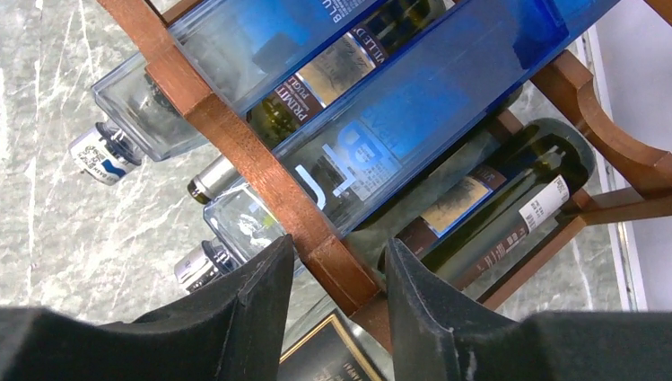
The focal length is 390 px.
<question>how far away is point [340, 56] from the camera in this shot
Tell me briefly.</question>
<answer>Point [340, 56] sits 338 mm from the camera.</answer>
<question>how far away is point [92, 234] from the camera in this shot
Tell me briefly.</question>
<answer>Point [92, 234] sits 410 mm from the camera.</answer>
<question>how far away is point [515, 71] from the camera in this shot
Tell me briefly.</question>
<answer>Point [515, 71] sits 220 mm from the camera.</answer>
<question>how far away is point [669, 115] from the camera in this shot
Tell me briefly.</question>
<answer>Point [669, 115] sits 370 mm from the camera.</answer>
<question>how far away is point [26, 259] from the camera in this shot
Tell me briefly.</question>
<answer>Point [26, 259] sits 409 mm from the camera.</answer>
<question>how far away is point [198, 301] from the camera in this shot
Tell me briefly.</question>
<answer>Point [198, 301] sits 86 mm from the camera.</answer>
